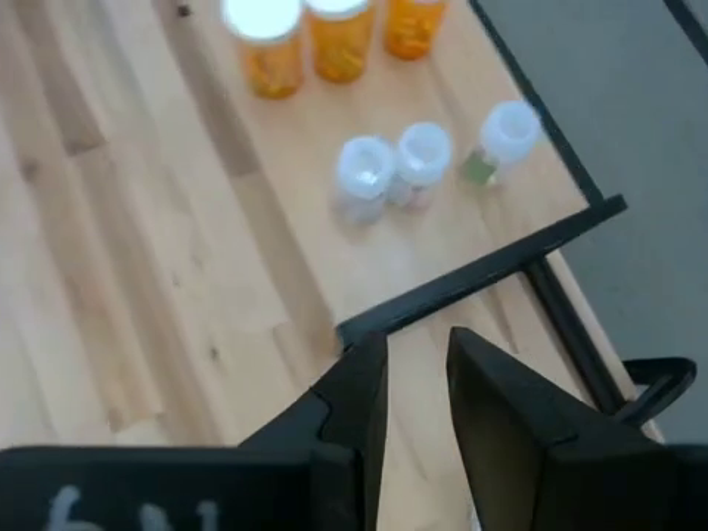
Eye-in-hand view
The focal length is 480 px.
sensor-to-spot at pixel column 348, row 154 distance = 26.4 centimetres
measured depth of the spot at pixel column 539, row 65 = 149.4 centimetres
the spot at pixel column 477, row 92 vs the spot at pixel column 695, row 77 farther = the spot at pixel column 695, row 77
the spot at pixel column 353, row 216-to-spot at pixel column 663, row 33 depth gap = 124.5 centimetres
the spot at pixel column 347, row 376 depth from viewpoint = 7.9 centimetres
